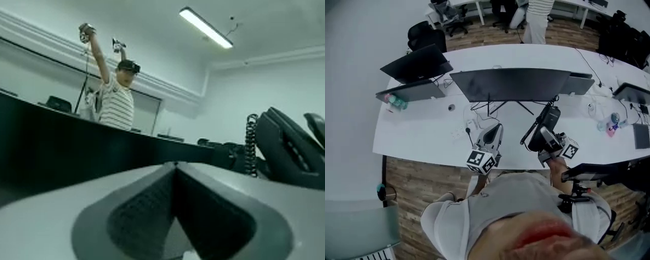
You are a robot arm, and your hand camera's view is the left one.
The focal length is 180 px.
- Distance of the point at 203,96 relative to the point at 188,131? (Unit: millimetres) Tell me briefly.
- The 3D distance between the point at 188,131 and the point at 203,96 comes to 975 mm.
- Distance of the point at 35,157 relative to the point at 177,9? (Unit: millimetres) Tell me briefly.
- The 3D distance between the point at 177,9 and the point at 35,157 comes to 3481 mm.
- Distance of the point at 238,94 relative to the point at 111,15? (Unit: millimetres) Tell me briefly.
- The 3D distance between the point at 111,15 and the point at 238,94 comes to 3121 mm.
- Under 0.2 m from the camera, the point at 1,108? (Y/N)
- N
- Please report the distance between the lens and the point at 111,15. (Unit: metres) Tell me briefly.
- Along the camera's viewing axis, the point at 111,15 is 2.968 m out.
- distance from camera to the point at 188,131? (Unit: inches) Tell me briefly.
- The z-distance from the camera to the point at 188,131 is 184.6 in.
